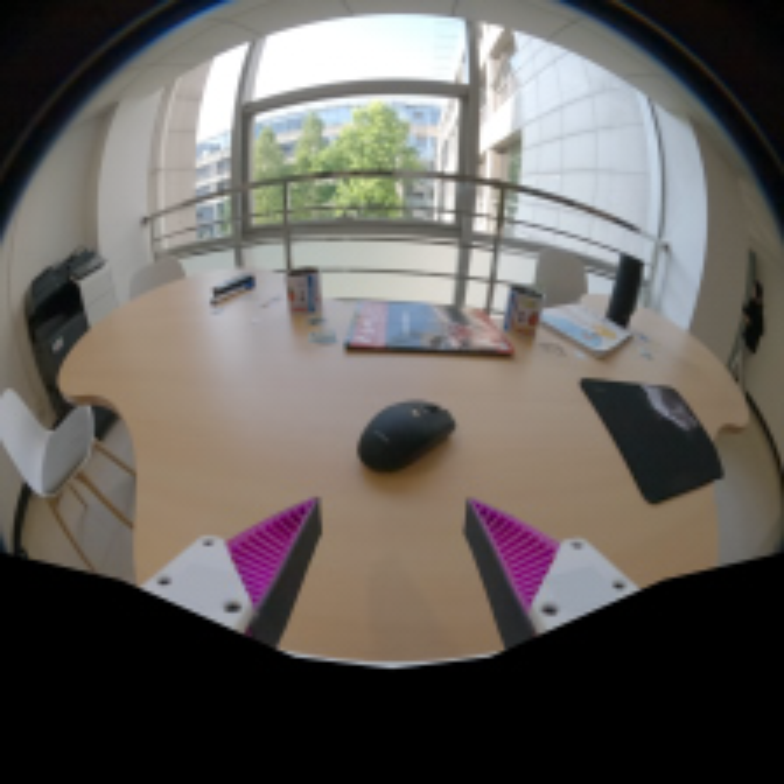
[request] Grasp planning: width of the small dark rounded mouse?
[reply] 52mm
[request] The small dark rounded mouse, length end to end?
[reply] 94mm
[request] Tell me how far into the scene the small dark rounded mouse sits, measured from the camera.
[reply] 290mm
